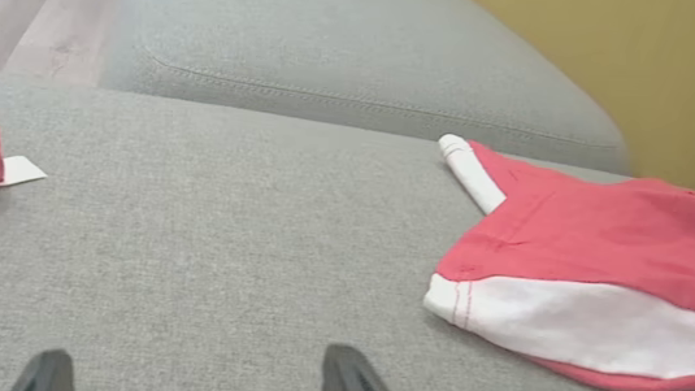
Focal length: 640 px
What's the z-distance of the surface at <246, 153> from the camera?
around 36.7 cm
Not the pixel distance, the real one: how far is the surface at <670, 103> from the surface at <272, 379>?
around 70.5 cm
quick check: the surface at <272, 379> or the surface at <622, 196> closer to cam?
the surface at <272, 379>
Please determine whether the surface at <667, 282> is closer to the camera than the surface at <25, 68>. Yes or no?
yes
